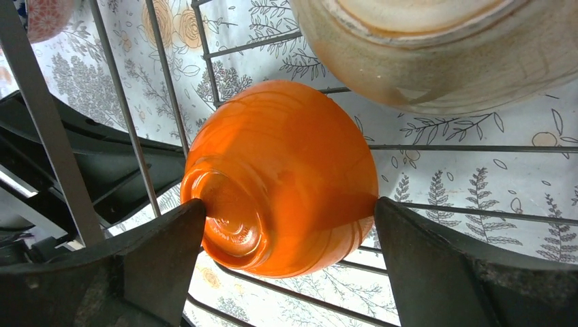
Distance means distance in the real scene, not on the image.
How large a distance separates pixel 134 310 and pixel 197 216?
0.06 m

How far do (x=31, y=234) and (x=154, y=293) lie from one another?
0.654ft

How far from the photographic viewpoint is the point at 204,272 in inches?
12.87

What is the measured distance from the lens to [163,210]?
33.0cm

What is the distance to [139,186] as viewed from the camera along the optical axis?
8.43 inches

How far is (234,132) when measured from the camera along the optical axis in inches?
5.23

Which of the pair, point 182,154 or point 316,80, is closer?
point 316,80

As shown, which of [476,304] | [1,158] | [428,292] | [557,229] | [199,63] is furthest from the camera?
[199,63]

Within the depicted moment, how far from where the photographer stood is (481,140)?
0.14 metres

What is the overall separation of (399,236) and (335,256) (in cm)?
4.1

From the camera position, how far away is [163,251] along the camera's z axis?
0.10m

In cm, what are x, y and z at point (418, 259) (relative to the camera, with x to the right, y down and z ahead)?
(4.2, 3.1, 9.8)

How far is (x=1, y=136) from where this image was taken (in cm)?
16.7

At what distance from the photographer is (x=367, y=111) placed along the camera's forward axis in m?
0.17

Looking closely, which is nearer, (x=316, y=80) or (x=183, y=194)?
(x=183, y=194)

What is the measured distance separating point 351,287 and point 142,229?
0.17 meters

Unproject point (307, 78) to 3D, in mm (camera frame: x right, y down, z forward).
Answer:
(9, -54, 180)

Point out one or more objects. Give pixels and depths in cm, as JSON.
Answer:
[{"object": "beige bowl", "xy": [436, 48], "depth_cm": 6.8}]
